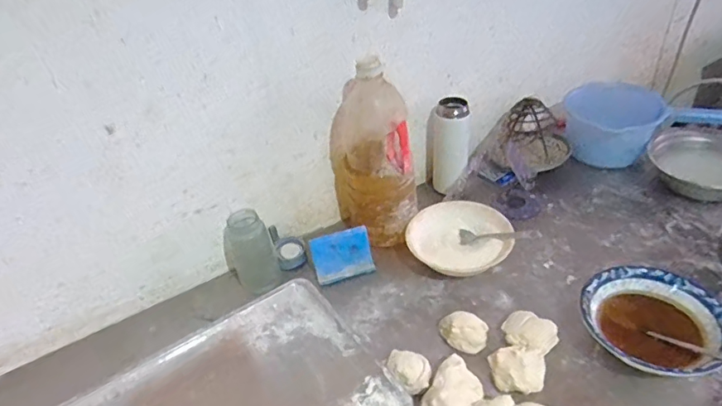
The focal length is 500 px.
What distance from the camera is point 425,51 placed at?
87.5cm

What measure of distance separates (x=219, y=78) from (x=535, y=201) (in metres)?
0.599

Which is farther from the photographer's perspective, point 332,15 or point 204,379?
point 332,15

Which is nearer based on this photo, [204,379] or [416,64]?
[204,379]

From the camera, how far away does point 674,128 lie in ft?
3.371

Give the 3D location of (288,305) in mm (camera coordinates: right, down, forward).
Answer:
(-96, 136, 665)

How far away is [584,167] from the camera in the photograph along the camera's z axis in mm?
1024

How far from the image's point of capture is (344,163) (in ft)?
2.734

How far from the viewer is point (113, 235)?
0.751m

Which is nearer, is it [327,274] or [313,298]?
[313,298]

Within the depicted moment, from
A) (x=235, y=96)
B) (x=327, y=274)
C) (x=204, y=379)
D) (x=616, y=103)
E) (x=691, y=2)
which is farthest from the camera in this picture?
(x=691, y=2)

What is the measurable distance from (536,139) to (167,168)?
70.1 centimetres

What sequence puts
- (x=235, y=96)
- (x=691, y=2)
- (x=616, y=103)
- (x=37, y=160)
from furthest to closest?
(x=691, y=2) → (x=616, y=103) → (x=235, y=96) → (x=37, y=160)

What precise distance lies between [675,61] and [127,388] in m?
1.374

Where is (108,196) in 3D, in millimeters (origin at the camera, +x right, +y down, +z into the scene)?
(-362, -9, 717)

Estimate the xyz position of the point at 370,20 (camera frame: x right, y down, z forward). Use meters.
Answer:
(0.015, -0.288, 0.788)

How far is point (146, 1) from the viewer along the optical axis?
617 millimetres

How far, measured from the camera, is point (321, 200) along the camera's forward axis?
36.27 inches

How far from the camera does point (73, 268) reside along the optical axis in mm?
743

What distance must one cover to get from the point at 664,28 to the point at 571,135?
431 mm

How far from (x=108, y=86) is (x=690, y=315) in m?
0.827

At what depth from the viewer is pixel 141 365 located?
1.961 ft

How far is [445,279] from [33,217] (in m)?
0.607
